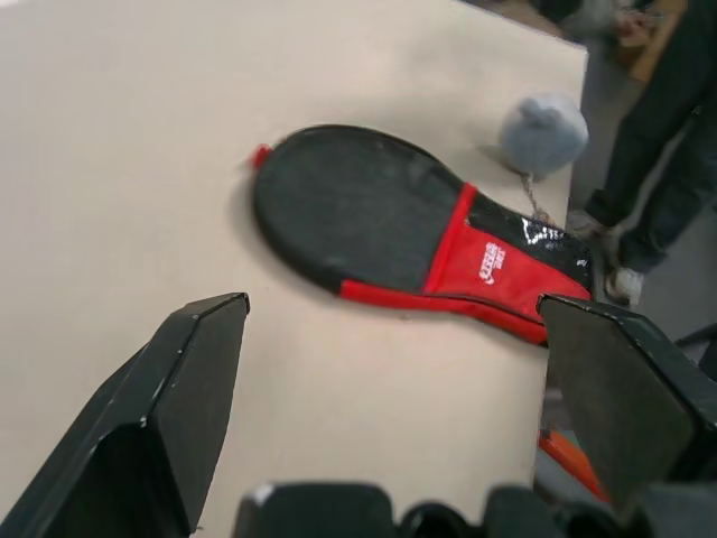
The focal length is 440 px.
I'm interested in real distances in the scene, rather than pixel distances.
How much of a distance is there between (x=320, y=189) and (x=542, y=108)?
7.79 inches

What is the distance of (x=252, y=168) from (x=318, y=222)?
8.7cm

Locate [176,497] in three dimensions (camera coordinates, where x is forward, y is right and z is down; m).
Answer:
(0.064, -0.027, 0.033)

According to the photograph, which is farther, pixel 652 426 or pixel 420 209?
pixel 420 209

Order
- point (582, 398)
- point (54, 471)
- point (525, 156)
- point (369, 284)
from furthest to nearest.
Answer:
point (525, 156)
point (369, 284)
point (582, 398)
point (54, 471)

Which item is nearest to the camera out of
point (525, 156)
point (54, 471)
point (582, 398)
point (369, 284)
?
point (54, 471)

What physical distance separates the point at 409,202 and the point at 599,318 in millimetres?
266

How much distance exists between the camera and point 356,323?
11.46 inches

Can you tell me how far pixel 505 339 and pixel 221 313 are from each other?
26.0 centimetres

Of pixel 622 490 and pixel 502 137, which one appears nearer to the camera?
pixel 622 490

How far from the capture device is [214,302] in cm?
9.2

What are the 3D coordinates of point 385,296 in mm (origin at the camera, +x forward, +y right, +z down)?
(285, 17, 17)

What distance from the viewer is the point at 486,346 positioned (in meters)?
0.302

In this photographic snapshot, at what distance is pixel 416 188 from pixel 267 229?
12.4 centimetres

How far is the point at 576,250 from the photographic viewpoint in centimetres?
33.3

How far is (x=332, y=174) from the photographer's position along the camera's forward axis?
13.66 inches

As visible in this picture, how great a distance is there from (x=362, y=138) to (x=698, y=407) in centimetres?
34.3

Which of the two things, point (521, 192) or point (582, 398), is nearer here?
point (582, 398)

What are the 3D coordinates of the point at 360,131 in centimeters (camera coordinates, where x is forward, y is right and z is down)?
(37.8, 0.1, -11.9)

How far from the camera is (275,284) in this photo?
0.295 m

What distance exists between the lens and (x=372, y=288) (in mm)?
285

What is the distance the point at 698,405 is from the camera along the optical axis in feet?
0.199

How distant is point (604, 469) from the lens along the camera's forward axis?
0.253ft
